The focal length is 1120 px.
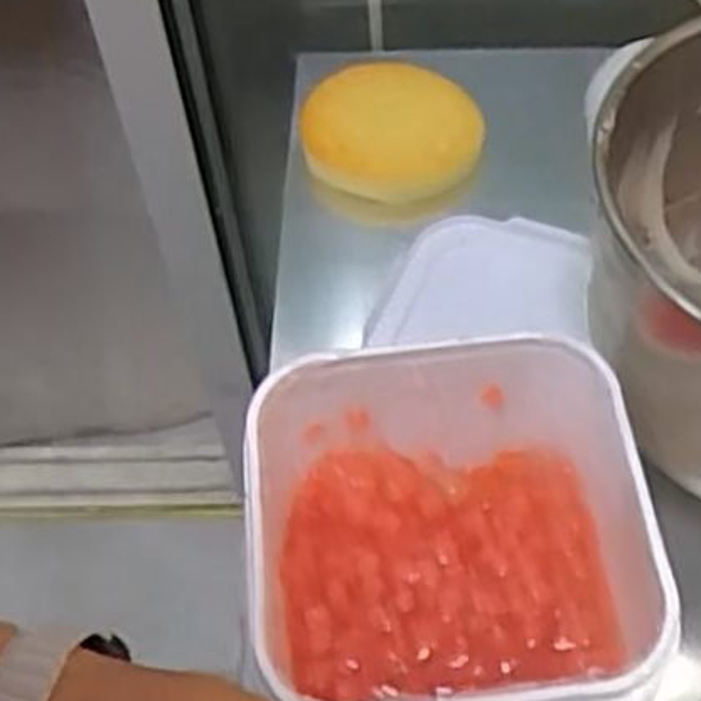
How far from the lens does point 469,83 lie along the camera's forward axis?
84.3cm

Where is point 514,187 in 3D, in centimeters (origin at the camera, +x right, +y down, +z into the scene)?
(12.8, -12.6, 85.1)

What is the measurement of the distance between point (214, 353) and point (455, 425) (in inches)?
33.38

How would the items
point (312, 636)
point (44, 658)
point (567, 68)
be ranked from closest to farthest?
1. point (44, 658)
2. point (312, 636)
3. point (567, 68)

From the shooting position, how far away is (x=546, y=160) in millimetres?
843

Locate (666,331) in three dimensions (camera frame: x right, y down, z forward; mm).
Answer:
(143, -9, 499)

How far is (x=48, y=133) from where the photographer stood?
115.3 cm

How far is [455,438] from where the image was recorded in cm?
58.6

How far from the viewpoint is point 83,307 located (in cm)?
133.5

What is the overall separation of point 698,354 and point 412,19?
1.696 feet

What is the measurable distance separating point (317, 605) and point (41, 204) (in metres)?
0.760

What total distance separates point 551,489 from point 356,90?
347 millimetres

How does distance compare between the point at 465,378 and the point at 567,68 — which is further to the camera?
the point at 567,68

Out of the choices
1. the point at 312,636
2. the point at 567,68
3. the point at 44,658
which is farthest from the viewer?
the point at 567,68

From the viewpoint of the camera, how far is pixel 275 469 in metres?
0.580

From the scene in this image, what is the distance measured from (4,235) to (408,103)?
59.6 centimetres

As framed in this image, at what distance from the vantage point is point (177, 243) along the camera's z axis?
1233 millimetres

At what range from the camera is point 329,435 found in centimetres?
56.4

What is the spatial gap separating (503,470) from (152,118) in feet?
2.068

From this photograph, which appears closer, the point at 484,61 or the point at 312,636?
the point at 312,636

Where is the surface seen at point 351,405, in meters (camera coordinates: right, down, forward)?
(0.001, 0.026, 0.544)

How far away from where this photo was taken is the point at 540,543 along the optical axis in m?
0.556

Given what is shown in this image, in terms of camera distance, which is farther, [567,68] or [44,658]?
[567,68]
